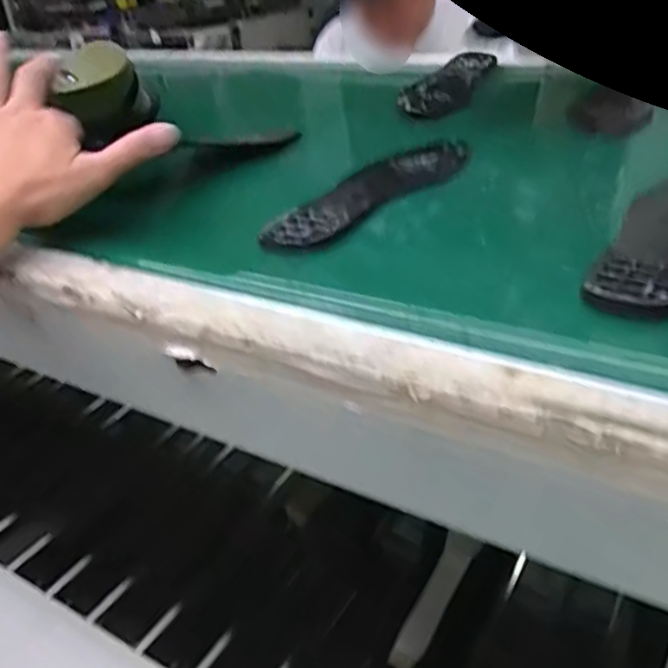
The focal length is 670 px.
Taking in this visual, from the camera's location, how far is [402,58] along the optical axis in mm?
1530

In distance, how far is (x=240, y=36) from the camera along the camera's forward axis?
7.130 feet

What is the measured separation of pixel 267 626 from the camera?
2.065ft

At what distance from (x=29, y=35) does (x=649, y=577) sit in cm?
250.9

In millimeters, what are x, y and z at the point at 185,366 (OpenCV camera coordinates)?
(-87, 19, 395)

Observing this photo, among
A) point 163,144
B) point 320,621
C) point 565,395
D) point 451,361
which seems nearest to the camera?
point 565,395

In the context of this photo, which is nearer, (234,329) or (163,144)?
(234,329)

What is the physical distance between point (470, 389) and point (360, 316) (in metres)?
0.09

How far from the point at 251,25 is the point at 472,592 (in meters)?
2.08

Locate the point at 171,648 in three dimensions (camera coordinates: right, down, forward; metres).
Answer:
(-0.154, 0.299, 0.641)

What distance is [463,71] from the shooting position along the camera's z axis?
2.871 ft

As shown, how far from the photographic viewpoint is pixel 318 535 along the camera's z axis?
25.61 inches

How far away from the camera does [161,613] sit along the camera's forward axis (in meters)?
0.66

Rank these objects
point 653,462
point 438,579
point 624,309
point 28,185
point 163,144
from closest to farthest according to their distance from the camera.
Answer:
point 653,462, point 624,309, point 28,185, point 163,144, point 438,579

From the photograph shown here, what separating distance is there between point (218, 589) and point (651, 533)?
505 millimetres

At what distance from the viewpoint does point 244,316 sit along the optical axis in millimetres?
370

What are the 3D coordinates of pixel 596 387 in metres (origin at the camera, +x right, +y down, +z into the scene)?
(0.115, 0.023, 0.295)

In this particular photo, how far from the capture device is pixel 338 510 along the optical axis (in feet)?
2.15

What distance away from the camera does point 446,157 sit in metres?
0.61

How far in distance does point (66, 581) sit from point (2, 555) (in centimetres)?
11.3

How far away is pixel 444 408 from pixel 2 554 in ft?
2.17

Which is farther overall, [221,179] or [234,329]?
[221,179]

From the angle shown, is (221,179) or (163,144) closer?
(163,144)
